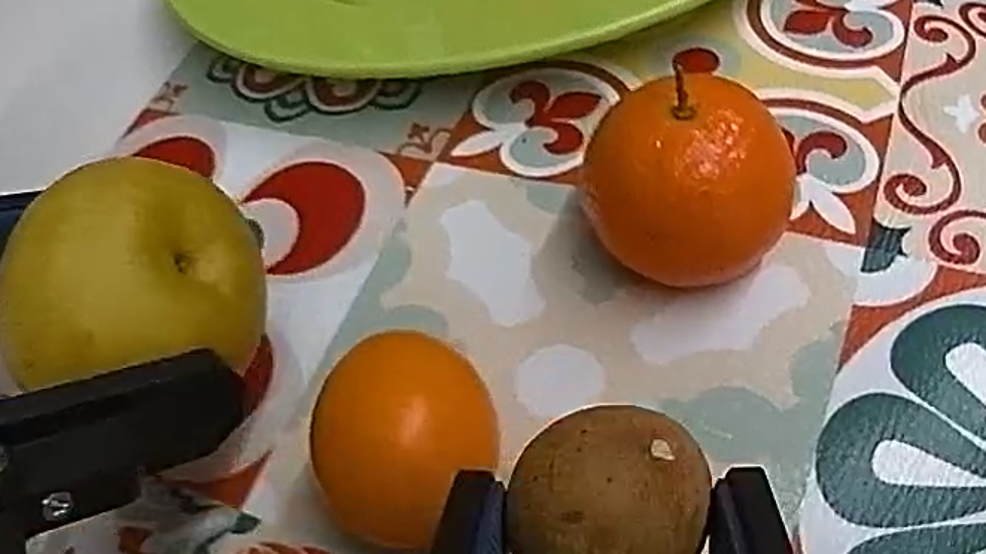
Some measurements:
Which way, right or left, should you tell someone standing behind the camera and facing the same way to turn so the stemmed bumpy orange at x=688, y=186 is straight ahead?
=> right
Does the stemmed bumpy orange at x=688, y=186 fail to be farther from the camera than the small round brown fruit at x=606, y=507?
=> no
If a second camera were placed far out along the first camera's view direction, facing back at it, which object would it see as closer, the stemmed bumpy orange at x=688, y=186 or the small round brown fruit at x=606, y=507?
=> the stemmed bumpy orange
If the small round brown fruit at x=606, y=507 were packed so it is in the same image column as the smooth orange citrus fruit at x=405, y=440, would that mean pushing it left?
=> yes
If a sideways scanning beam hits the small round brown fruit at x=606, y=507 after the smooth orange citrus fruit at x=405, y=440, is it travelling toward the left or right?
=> right
